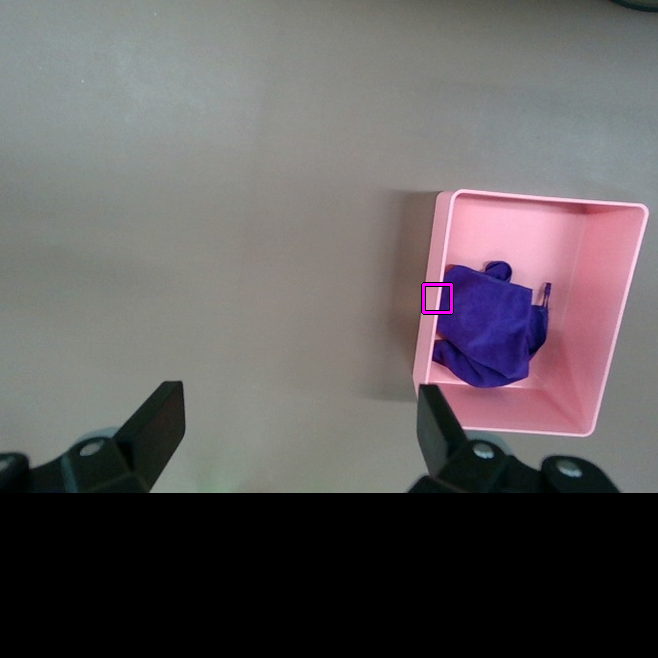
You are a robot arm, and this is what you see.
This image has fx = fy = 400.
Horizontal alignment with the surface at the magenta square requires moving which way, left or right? right
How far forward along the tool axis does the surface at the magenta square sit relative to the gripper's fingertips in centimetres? 35.1 centimetres
